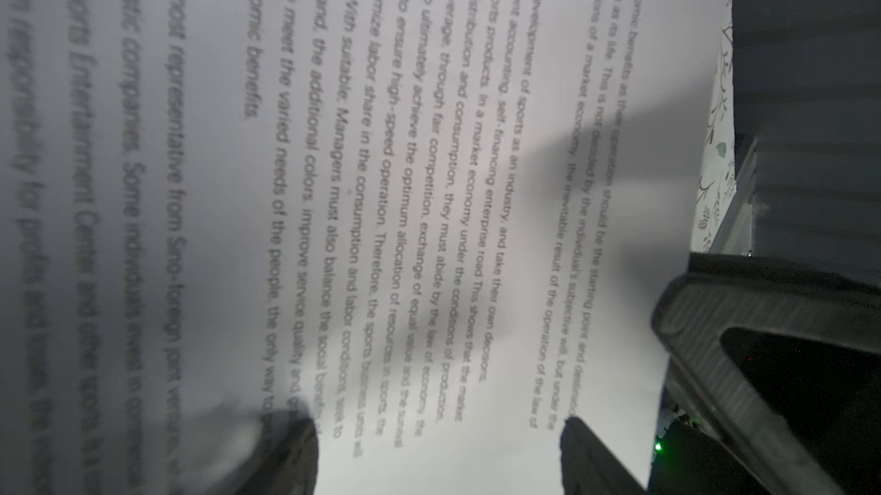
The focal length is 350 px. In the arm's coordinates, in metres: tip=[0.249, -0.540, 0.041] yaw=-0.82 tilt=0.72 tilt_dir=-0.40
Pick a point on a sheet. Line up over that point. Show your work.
Sheet: at (318, 178)
Spot straight below the gripper: (405, 413)
Error right in the picture: about -0.020 m
Error up in the picture: about 0.065 m
Picture right, in the arm's axes = (cos(yaw), sin(yaw)) = (cos(-0.82), sin(-0.82)) = (0.682, -0.731)
Picture up, in the arm's axes = (-sin(yaw), cos(yaw)) = (0.731, 0.682)
Move = error right * picture right + error up * picture up = -0.020 * (0.682, -0.731) + 0.065 * (0.731, 0.682) = (0.034, 0.059) m
New position = tip + move = (0.249, -0.540) + (0.034, 0.059) = (0.283, -0.481) m
Distance to move = sqrt(0.034^2 + 0.059^2) = 0.068 m
Already lined up (within 0.02 m)? 0.068 >= 0.02, so no
